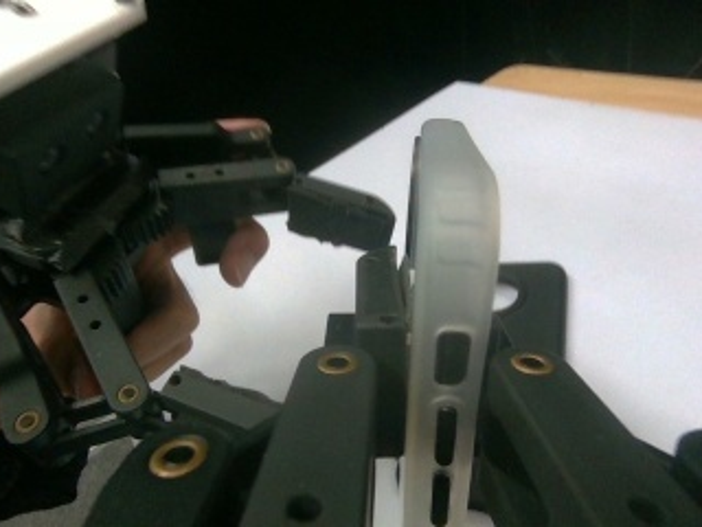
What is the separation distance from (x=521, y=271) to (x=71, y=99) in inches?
10.40

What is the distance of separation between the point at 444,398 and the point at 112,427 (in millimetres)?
89

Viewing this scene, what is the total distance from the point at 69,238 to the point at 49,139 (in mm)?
28

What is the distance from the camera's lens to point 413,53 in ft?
4.27

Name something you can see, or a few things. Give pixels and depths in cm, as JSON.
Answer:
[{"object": "case", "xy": [450, 319], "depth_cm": 7.0}]

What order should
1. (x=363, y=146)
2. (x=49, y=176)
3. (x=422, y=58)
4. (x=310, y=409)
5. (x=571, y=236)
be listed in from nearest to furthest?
(x=310, y=409)
(x=49, y=176)
(x=571, y=236)
(x=363, y=146)
(x=422, y=58)

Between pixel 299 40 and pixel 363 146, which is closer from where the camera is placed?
pixel 363 146

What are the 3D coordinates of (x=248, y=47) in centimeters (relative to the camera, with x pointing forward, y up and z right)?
(101.3, 46.0, -21.6)

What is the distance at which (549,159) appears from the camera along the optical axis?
16.40 inches

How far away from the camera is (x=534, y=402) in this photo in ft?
0.20

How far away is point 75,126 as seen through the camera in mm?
139

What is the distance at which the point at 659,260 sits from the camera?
0.29m

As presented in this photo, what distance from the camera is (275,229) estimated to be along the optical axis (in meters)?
0.49

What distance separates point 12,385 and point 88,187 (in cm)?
6.6

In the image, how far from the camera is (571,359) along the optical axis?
0.865 ft

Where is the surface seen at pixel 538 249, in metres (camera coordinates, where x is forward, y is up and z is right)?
(0.338, 0.010, 0.134)

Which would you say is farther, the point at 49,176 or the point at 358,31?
the point at 358,31

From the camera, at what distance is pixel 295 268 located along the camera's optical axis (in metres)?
0.42
